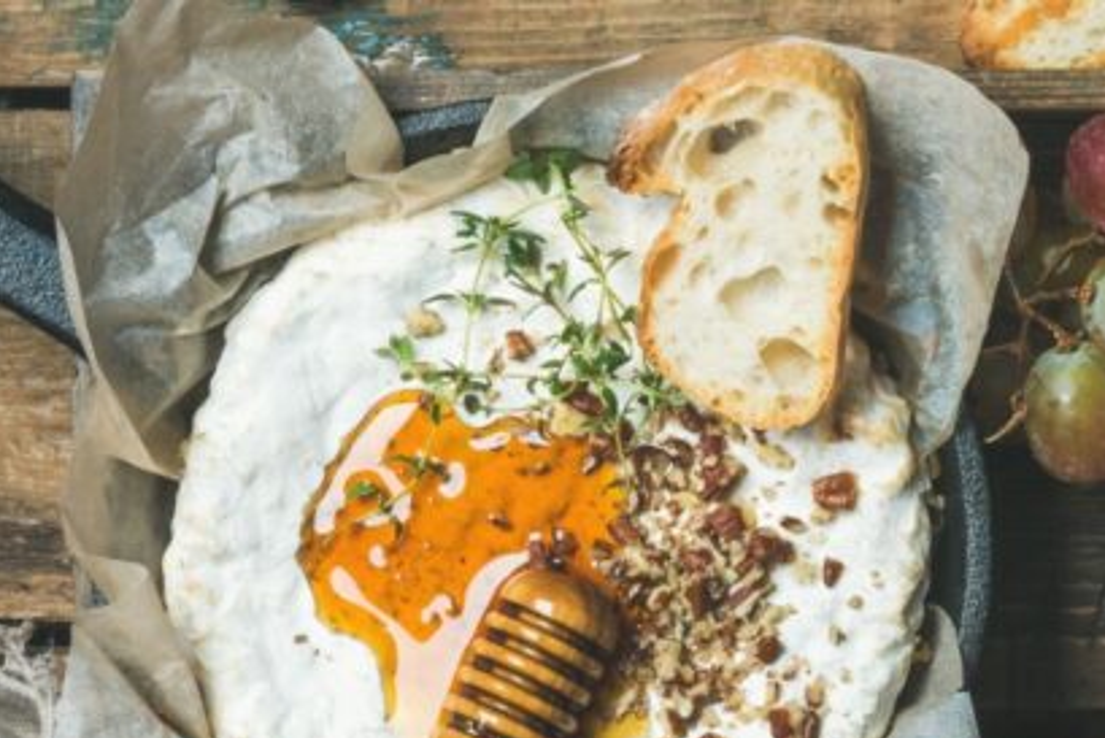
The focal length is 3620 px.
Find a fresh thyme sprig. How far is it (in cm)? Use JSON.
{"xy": [536, 293], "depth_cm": 55.9}
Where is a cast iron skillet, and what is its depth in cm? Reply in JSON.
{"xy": [14, 228], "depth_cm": 55.5}
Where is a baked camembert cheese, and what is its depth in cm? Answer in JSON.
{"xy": [452, 490], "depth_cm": 56.1}
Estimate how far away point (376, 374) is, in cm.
56.1
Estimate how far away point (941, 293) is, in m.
0.556
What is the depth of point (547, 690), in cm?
54.6
